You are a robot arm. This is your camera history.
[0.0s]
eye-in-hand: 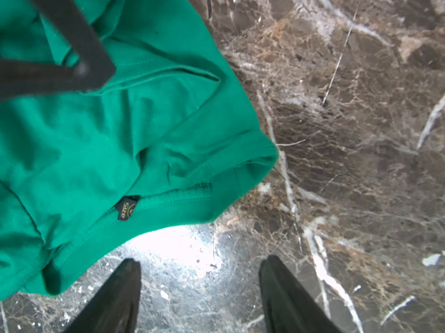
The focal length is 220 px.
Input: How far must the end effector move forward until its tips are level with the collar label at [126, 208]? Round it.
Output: 6 cm in the pointing direction.
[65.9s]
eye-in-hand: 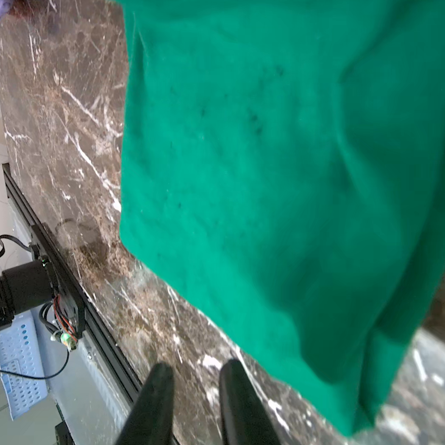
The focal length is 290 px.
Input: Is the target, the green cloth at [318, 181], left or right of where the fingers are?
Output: From what I can see, right.
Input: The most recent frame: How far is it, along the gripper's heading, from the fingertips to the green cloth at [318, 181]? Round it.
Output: That'd be 2 cm.
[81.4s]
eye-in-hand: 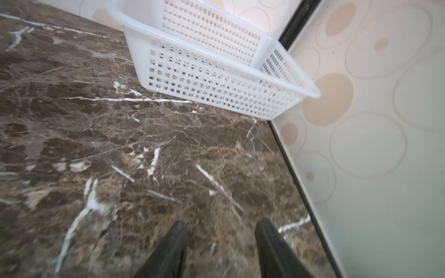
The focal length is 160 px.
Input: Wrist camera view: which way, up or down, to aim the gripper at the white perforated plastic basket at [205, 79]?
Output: Needs to go up.
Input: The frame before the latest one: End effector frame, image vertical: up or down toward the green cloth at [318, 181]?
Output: Up, in the image.
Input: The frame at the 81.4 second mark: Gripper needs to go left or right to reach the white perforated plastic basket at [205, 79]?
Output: Pretty sure it's left.
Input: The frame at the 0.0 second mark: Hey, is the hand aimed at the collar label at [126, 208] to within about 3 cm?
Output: no
